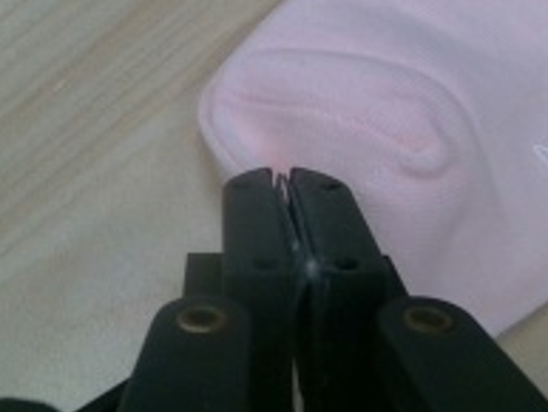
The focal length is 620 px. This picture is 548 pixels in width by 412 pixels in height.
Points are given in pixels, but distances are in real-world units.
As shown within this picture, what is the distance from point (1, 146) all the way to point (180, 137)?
38mm

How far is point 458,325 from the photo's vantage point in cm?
7.3

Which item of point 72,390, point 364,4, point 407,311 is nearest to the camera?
point 407,311

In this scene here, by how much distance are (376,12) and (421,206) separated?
0.162 ft

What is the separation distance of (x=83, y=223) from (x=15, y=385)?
3.3cm

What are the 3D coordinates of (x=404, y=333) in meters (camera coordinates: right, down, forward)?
(0.014, 0.014, 0.071)

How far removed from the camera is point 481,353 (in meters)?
0.068

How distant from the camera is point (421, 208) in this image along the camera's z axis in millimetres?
106

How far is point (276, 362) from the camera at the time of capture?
0.079 m

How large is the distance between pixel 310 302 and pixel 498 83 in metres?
0.072

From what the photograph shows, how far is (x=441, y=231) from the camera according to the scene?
106 mm

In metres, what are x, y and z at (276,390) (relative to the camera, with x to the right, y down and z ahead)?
(0.000, 0.023, 0.079)

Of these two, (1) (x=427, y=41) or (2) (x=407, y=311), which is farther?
(1) (x=427, y=41)

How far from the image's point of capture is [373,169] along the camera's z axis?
11.0 cm

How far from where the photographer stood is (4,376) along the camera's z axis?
4.38 inches

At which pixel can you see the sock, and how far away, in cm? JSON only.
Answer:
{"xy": [543, 55], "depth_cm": 13.3}

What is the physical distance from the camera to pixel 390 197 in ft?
0.351

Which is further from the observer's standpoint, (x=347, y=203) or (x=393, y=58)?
(x=393, y=58)
